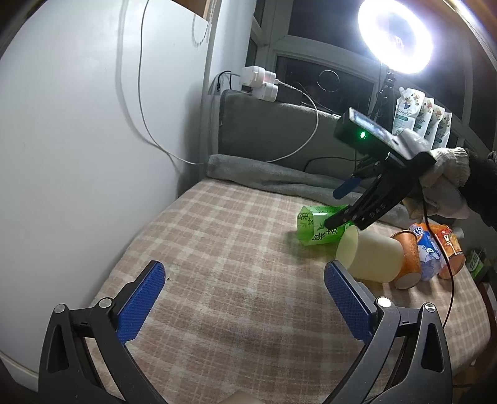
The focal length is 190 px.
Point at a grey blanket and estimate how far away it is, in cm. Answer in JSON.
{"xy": [280, 177], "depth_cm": 41.2}
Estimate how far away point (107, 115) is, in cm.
18.3
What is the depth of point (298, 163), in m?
0.435
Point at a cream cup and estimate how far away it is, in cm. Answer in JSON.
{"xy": [370, 258], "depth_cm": 20.5}
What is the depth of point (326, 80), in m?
0.895
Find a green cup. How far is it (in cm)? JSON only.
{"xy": [317, 227], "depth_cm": 26.2}
